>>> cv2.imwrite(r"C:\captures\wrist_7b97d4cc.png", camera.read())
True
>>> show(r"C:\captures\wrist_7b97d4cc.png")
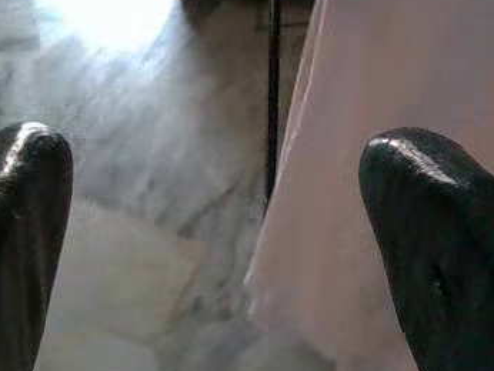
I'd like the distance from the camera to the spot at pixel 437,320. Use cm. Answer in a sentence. In camera coordinates, the spot at pixel 437,320 has a depth of 8.3 cm.
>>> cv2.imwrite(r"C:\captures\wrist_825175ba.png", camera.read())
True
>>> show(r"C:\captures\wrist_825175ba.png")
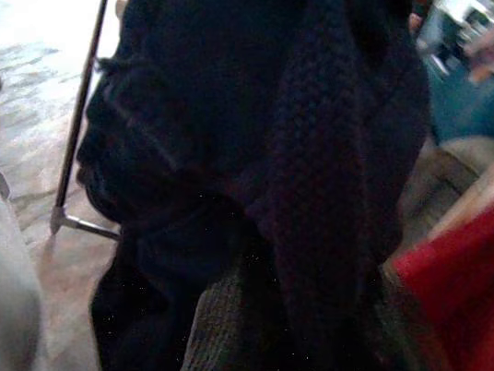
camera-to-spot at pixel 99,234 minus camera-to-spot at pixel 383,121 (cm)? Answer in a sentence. From the viewpoint, the spot at pixel 99,234 is farther than the spot at pixel 383,121 by approximately 83.6 cm.
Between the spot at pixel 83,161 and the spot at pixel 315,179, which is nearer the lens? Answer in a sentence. The nearer to the camera, of the spot at pixel 315,179 and the spot at pixel 83,161, is the spot at pixel 315,179.
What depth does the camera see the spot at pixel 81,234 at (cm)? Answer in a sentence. In camera coordinates, the spot at pixel 81,234 has a depth of 89.5 cm.
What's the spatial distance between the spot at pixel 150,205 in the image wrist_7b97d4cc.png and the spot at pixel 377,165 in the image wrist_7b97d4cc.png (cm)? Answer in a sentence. Taking depth into account, the spot at pixel 150,205 in the image wrist_7b97d4cc.png and the spot at pixel 377,165 in the image wrist_7b97d4cc.png are 93.7 cm apart.
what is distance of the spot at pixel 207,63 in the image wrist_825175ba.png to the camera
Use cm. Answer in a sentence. From the lens, the spot at pixel 207,63 in the image wrist_825175ba.png is about 7.4 cm away.
